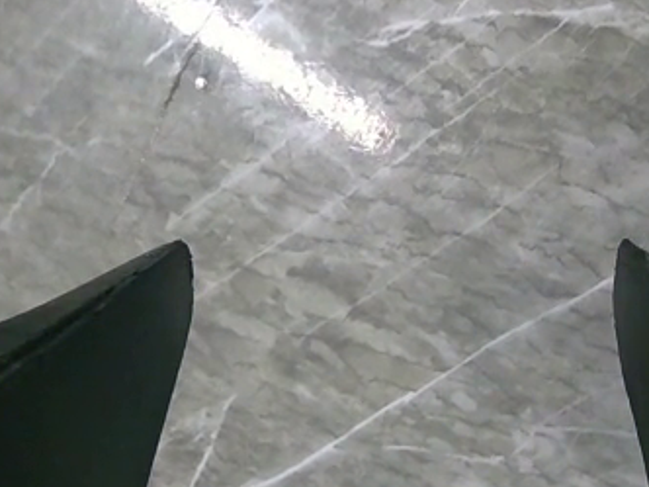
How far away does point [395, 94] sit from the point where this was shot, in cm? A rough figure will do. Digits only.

26

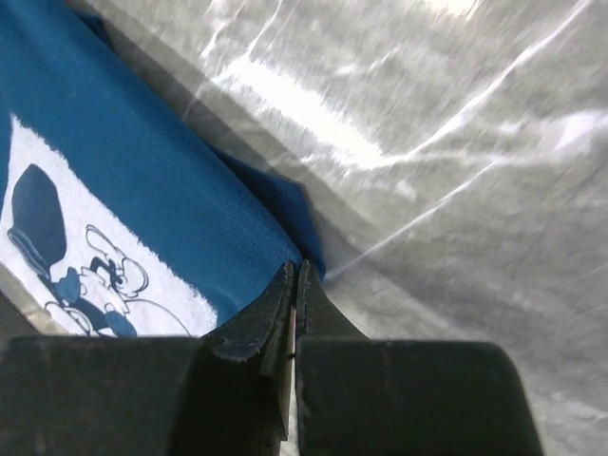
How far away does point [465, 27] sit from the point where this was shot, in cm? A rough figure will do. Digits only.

11

